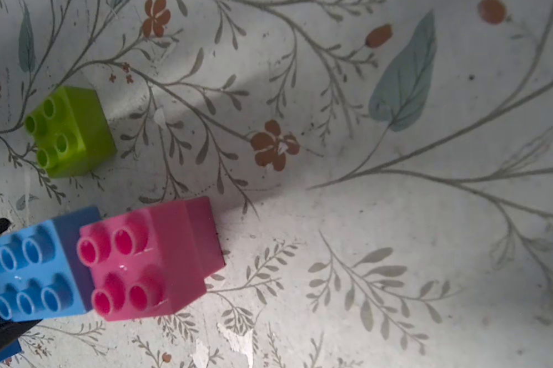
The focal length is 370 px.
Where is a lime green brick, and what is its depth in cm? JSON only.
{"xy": [65, 126], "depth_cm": 17.5}
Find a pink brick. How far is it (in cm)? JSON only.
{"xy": [151, 253], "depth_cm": 11.6}
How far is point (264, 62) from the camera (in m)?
0.14
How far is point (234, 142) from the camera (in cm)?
15.6
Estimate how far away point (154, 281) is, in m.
0.12
